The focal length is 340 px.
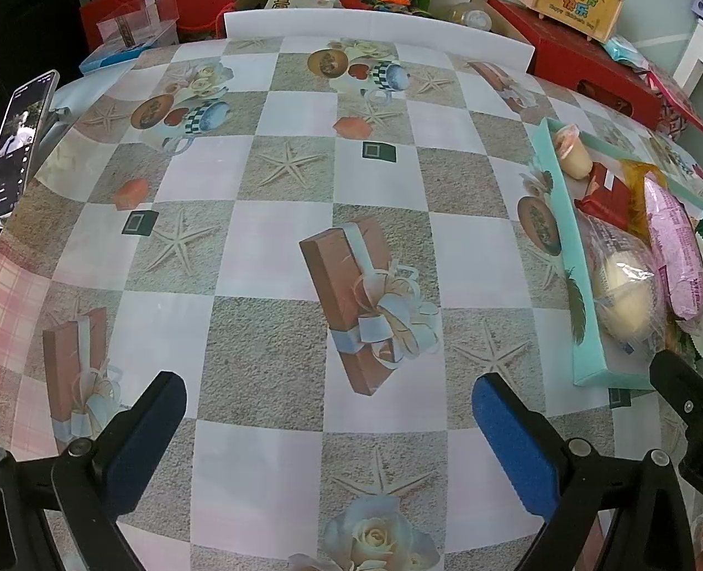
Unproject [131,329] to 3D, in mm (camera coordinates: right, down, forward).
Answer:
(-122, 25, 161)

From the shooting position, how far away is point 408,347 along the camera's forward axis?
0.567 ft

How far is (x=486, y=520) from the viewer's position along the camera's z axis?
0.436 ft

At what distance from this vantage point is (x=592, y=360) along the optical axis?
0.505 feet

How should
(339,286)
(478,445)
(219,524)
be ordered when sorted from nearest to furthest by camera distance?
(219,524) < (478,445) < (339,286)

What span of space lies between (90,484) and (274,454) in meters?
0.104

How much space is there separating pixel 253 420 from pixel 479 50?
0.469 metres

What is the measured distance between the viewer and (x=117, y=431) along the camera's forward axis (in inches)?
2.57

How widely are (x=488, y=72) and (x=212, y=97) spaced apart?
0.979 ft

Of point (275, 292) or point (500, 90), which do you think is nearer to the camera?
point (275, 292)

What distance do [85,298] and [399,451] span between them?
20.0 cm

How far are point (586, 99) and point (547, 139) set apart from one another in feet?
0.742

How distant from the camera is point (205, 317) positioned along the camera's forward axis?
0.169 metres

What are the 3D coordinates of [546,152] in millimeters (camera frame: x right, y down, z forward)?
(167, -110, 237)

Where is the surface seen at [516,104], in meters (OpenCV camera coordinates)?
(0.178, -0.189, 0.293)

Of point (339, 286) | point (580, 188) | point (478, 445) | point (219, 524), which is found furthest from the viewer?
point (580, 188)

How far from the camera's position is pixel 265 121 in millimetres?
244

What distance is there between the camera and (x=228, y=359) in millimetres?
161

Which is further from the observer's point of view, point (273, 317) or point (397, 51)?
point (397, 51)

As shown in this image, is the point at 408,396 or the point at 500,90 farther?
the point at 500,90

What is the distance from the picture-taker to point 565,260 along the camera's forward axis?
0.207m

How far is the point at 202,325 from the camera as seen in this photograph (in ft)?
0.547

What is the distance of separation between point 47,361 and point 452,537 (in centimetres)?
24.6
